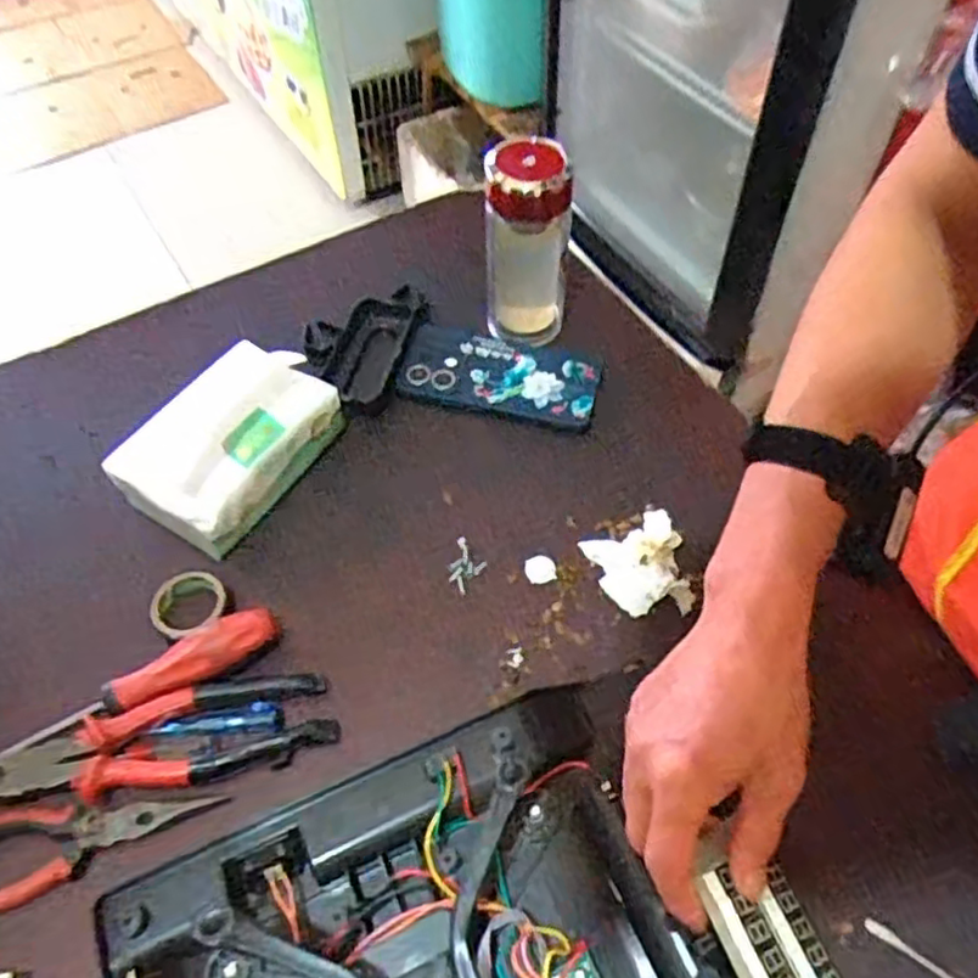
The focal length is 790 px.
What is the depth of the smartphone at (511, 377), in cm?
66.0
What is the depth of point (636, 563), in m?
0.543
